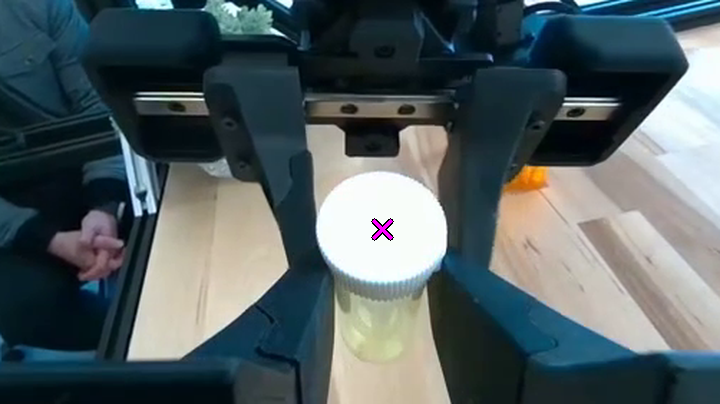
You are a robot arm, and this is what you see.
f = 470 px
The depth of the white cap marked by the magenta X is 0.092 m.
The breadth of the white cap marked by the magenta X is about 0.025 m.
